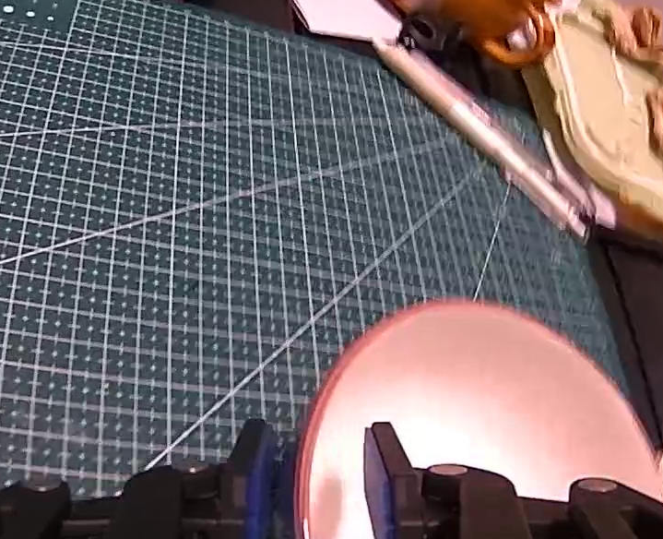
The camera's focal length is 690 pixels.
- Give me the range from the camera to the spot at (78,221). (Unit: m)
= 0.211
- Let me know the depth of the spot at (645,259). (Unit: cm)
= 36.3
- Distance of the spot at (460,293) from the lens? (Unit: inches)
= 10.7
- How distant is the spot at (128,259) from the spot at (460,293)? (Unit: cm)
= 13.2
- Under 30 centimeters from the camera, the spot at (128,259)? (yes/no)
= yes
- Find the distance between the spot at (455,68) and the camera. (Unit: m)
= 0.372
